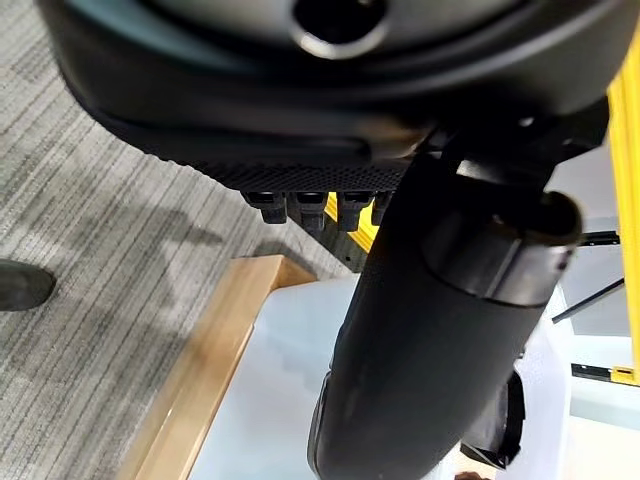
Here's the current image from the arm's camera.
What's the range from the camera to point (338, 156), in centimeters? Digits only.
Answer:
6.3
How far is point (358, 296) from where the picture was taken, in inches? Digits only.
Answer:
3.3
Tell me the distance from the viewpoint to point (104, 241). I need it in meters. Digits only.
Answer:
0.483
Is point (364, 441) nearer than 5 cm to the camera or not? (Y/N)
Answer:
N
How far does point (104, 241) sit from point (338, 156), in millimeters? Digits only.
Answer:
558
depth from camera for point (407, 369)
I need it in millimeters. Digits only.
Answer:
73
